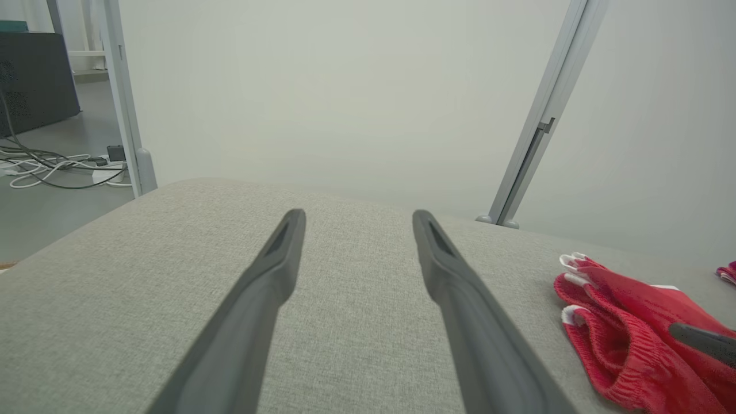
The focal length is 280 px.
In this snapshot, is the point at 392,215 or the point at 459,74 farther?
the point at 459,74

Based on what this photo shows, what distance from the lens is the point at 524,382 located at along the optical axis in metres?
0.052

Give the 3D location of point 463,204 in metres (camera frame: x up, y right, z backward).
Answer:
(-0.022, 0.251, -0.738)

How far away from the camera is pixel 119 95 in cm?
76.3

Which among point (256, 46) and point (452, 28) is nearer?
point (452, 28)

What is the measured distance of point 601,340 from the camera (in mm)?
217

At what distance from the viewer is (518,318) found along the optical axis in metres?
0.255

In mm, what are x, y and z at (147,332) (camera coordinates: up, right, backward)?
(-101, -163, -201)

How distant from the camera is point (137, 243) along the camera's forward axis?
289mm

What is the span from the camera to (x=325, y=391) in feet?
0.599

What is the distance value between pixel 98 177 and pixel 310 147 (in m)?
0.995

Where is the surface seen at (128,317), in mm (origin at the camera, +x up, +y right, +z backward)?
(-94, -185, -209)

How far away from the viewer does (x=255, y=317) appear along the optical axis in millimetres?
64

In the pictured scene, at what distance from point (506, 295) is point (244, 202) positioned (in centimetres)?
34.3

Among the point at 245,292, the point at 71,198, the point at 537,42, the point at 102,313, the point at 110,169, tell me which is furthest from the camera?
the point at 110,169

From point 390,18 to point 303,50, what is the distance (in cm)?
20.4

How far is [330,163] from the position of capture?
2.448ft

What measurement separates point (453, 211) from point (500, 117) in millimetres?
258

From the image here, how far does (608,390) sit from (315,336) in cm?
21.1

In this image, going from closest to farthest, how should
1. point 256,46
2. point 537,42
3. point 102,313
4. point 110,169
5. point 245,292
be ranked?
point 245,292 → point 102,313 → point 537,42 → point 256,46 → point 110,169

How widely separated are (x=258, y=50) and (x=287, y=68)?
7.8cm

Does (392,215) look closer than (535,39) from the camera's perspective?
Yes

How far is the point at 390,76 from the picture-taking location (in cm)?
63.4
